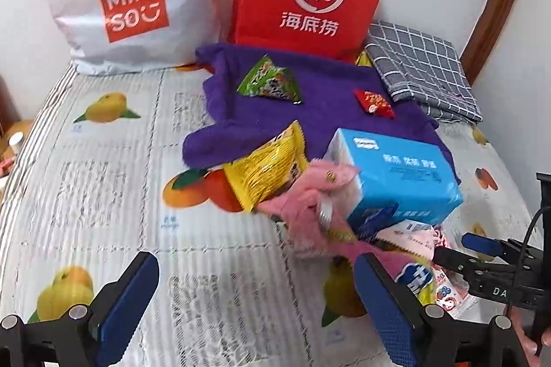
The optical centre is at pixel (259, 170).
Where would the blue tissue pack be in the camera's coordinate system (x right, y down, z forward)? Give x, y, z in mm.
(146, -3, 238)
